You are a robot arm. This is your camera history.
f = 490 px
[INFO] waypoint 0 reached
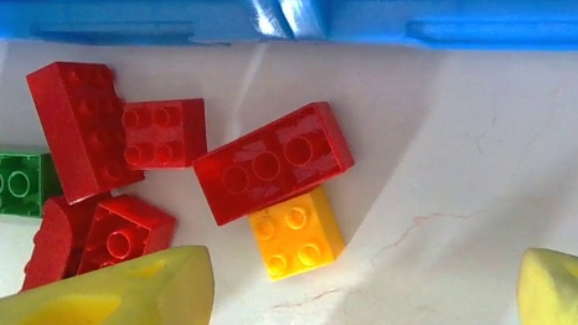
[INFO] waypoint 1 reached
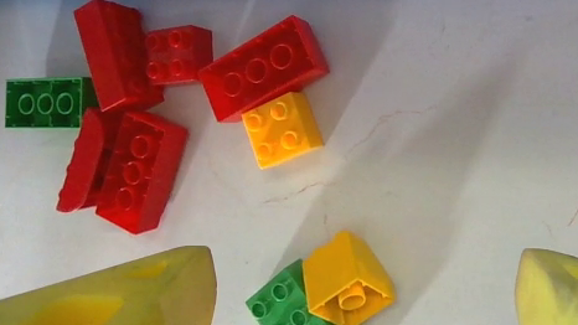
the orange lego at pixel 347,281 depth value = 23 centimetres
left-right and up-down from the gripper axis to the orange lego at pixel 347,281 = left by 1 centimetre and down by 11 centimetres
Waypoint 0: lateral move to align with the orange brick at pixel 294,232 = left by 3 centimetres
